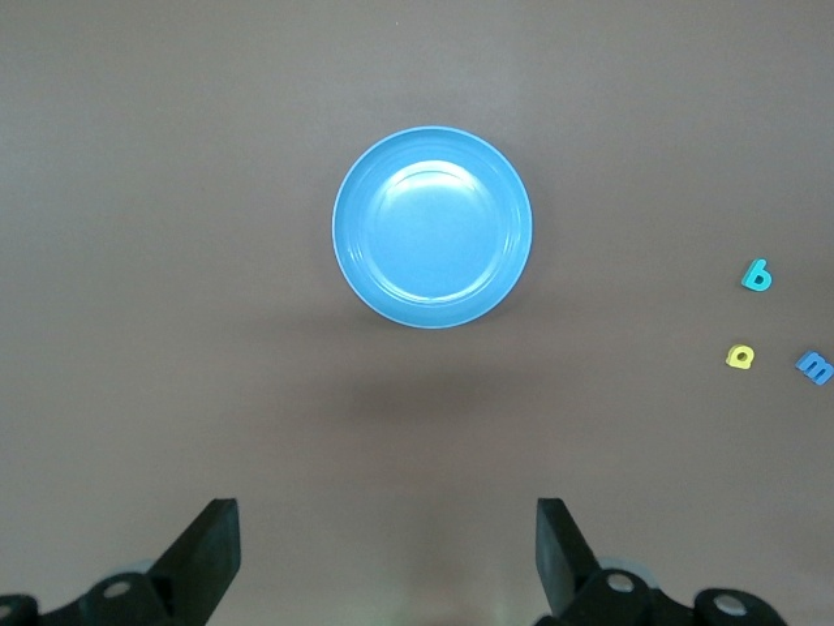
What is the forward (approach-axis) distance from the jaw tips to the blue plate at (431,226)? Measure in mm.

364 mm

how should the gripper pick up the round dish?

Grip it by the rim with one finger inside and one outside, and keep it level as you lift.

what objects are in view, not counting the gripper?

blue plate, three colored plastic letters

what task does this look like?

Not certain, but it looks like a tabletop pick-and-place setup, possibly moving the letters onto the plate.

